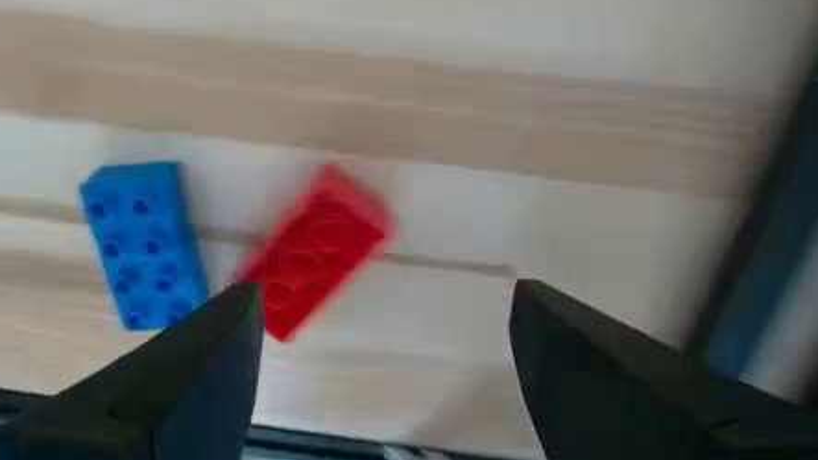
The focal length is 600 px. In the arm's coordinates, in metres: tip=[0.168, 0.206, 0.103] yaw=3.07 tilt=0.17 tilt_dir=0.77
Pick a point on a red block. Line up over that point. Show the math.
Red block: pixel (335, 228)
Where the gripper would land: (401, 100)
Offset right in the picture ≈ -0.022 m
Offset up in the picture ≈ -0.044 m
Picture right, in the arm's axes = (cos(yaw), sin(yaw)) = (cos(3.07), sin(3.07)) = (-0.997, 0.072)
Picture up, in the arm's axes = (-sin(yaw), cos(yaw)) = (-0.072, -0.997)
Move = offset right × picture right + offset up × picture up = -0.022 × (-0.997, 0.072) + (-0.044) × (-0.072, -0.997) = (0.025, 0.042) m
Target = tip + move = (0.168, 0.206) + (0.025, 0.042) = (0.193, 0.248) m
Length of the move = √(0.025² + 0.042²) = 0.049 m
Lined up already (within 0.02 m)? 0.049 ≥ 0.02, so no
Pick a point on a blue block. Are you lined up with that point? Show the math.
Blue block: pixel (133, 198)
Where the gripper would land: (401, 100)
Offset right in the picture ≈ -0.095 m
Offset up in the picture ≈ -0.033 m
Picture right, in the arm's axes = (cos(yaw), sin(yaw)) = (cos(3.07), sin(3.07)) = (-0.997, 0.072)
Picture up, in the arm's axes = (-sin(yaw), cos(yaw)) = (-0.072, -0.997)
Move = offset right × picture right + offset up × picture up = -0.095 × (-0.997, 0.072) + (-0.033) × (-0.072, -0.997) = (0.097, 0.026) m
Target = tip + move = (0.168, 0.206) + (0.097, 0.026) = (0.265, 0.232) m
Length of the move = √(0.097² + 0.026²) = 0.100 m
Lined up (within 0.02 m)? 0.100 ≥ 0.02, so no
